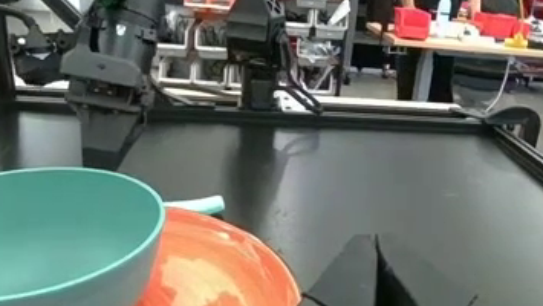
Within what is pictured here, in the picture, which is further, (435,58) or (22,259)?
(435,58)

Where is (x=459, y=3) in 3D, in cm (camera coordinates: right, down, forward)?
(88.5, -70.0, 223.5)

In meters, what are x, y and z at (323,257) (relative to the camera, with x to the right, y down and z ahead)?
(0.045, 0.088, 0.407)

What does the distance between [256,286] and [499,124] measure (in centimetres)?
53.7

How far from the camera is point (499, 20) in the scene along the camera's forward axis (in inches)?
84.33

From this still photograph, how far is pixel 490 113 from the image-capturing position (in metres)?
0.722

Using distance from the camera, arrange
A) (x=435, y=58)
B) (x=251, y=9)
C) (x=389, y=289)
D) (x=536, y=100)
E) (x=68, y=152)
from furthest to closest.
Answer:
(x=536, y=100) → (x=435, y=58) → (x=251, y=9) → (x=68, y=152) → (x=389, y=289)

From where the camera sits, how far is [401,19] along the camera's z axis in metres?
2.034

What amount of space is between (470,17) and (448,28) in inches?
8.27

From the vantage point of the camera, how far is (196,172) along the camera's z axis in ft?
1.799

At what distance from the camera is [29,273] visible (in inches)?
13.25

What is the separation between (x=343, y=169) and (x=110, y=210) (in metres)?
0.298

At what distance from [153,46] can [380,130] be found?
14.37 inches

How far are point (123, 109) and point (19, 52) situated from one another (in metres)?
0.109

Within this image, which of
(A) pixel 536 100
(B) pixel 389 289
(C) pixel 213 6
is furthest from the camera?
(A) pixel 536 100

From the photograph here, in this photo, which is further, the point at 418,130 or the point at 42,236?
the point at 418,130

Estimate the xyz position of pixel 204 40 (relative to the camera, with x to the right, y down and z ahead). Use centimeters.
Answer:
(-26.4, -45.4, 204.3)

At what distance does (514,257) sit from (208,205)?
0.921ft

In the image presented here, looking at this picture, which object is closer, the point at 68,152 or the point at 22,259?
the point at 22,259

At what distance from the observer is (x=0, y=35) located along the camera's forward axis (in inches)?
26.27

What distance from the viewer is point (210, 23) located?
1996 mm

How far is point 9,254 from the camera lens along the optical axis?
33.8 cm

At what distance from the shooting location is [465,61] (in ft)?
8.075
